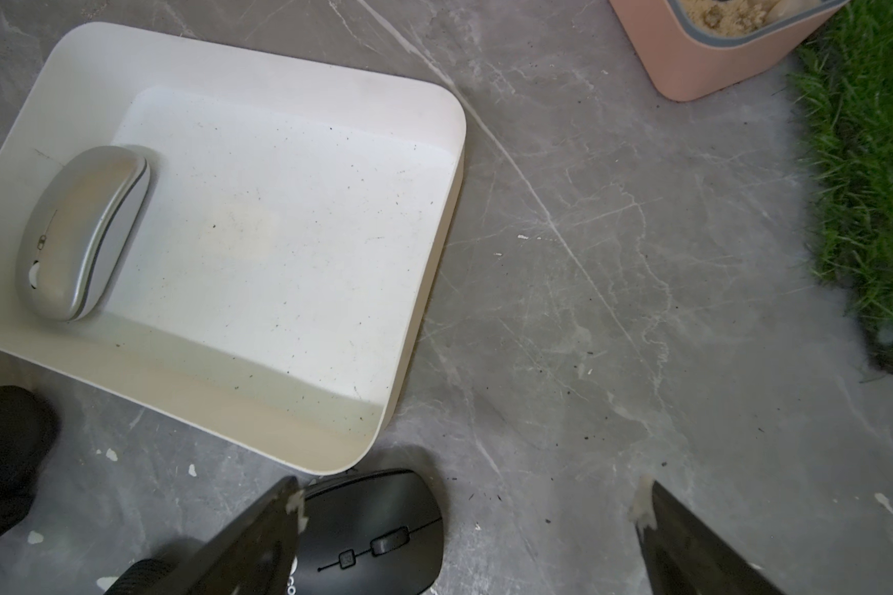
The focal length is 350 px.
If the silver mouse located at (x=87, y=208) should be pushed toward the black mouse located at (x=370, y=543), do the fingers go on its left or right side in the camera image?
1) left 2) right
1)

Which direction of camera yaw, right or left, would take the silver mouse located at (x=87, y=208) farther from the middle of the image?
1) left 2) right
2)

